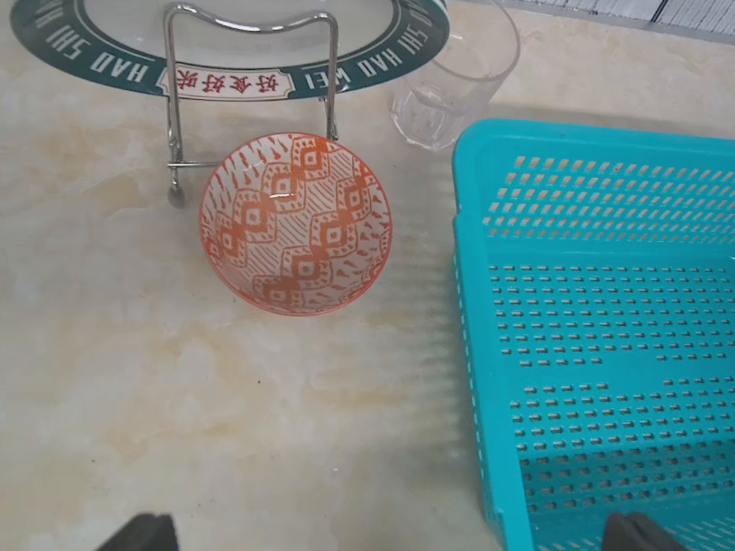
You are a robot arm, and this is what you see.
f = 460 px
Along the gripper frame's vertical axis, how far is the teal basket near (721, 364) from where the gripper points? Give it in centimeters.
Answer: 15.2 centimeters down
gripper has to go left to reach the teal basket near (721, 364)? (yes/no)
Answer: no
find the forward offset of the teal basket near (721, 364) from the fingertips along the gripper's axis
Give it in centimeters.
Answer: 24.1 centimeters
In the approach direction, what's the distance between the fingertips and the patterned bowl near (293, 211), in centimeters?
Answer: 24.7 centimeters
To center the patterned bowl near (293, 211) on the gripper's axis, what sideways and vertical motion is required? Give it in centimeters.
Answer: 5.9 centimeters left, then 3.1 centimeters down
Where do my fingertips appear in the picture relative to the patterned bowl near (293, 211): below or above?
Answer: below
